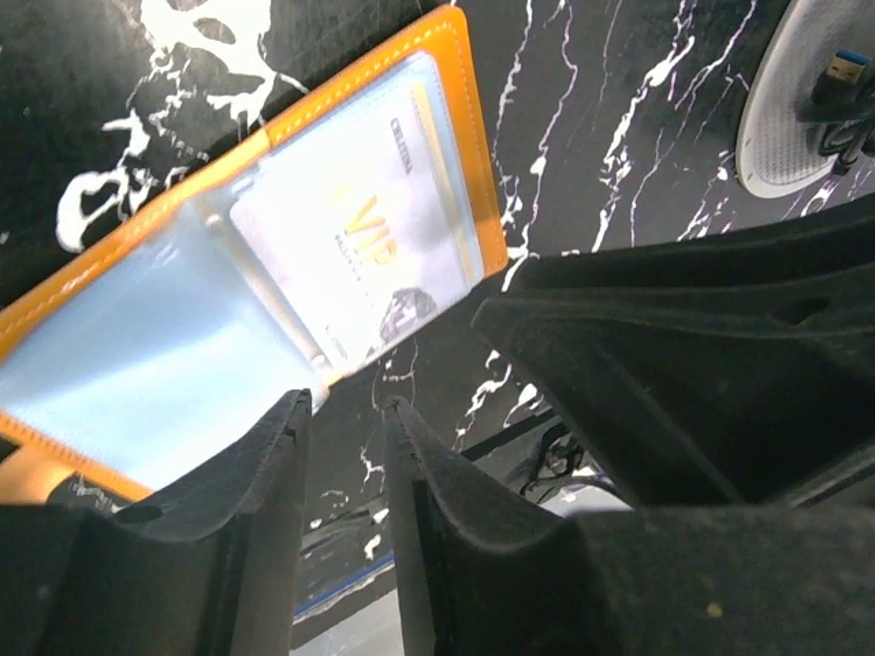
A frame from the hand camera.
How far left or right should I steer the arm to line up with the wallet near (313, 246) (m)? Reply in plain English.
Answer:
Relative to the jaws, the side-to-side position of the wallet is 0.008 m to the left.
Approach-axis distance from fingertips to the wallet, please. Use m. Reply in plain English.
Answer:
The wallet lies ahead of the gripper tips, along the gripper axis, by 0.041 m.
